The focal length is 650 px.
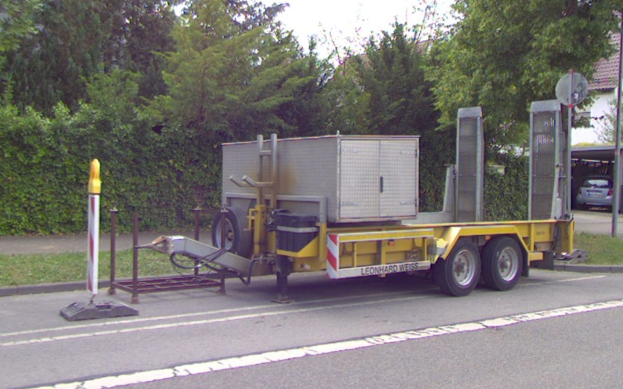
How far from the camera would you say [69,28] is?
17.3 m

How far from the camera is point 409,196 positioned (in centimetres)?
844

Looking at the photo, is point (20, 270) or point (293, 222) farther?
point (20, 270)

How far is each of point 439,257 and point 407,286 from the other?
72cm

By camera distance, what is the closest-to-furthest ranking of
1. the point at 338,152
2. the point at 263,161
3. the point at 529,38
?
the point at 338,152 < the point at 263,161 < the point at 529,38

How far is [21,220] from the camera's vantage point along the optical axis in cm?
1196

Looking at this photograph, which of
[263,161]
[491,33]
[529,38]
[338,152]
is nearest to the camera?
[338,152]

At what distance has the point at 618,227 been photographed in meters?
20.2

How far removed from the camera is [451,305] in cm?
802

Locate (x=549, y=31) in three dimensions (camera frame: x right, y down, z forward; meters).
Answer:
(4.74, -3.17, 13.58)

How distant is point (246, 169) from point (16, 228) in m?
5.71

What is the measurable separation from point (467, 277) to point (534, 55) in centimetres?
674

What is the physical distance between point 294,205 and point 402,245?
1625mm

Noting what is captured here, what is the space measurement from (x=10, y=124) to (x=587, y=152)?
28093 mm

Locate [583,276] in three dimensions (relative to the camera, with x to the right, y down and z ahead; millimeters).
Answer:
(4277, 1245, 10898)

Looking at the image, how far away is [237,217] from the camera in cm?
871

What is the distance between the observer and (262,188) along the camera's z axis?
28.1 feet

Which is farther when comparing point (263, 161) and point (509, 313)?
point (263, 161)

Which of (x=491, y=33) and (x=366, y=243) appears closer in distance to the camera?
(x=366, y=243)

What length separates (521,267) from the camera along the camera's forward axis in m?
10.1

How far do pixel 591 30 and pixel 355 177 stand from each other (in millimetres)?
10003

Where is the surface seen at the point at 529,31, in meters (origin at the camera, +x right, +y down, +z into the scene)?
(4.99, -3.63, 15.56)

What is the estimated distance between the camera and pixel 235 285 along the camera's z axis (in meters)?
8.77
